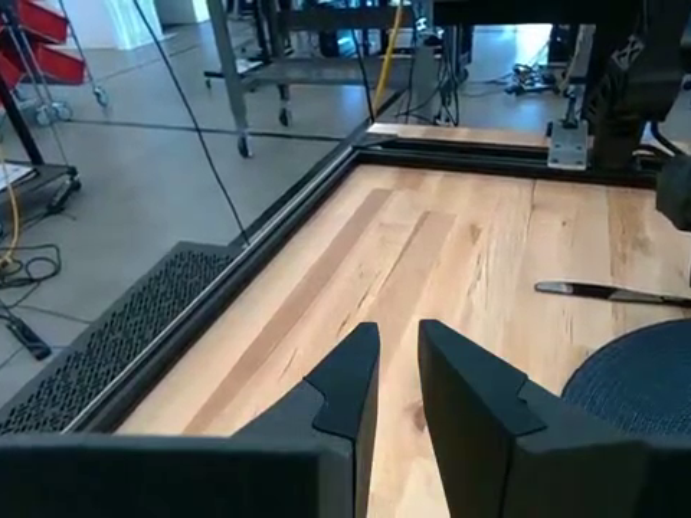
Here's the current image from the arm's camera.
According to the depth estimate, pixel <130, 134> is 3.48 m from the camera.
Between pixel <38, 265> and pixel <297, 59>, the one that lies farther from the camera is pixel <297, 59>.
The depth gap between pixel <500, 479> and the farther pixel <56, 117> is 3.78 m.
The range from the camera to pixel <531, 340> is 0.41 m.
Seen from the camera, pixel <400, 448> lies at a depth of 0.34 m.
